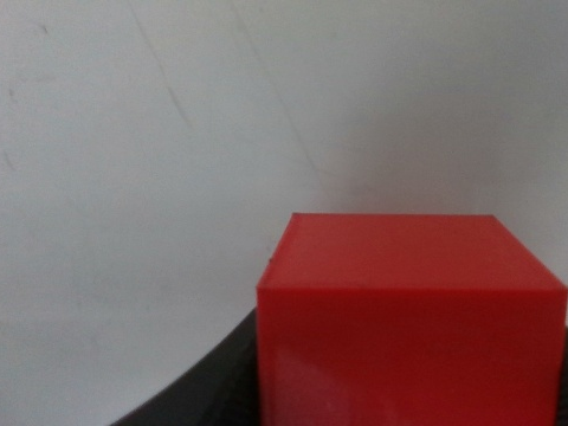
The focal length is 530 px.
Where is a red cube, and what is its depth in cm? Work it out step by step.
Location: (410, 320)
Edge pixels: (257, 319), (565, 319)
Apparent span = 565 - 257 = 308 px
Real span ≈ 4.9 cm
Depth = focal length * real span / apparent span = 530 * 4.9 / 308 = 8.4 cm
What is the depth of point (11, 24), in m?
0.134
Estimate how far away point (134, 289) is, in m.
0.149
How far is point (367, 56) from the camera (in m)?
0.137
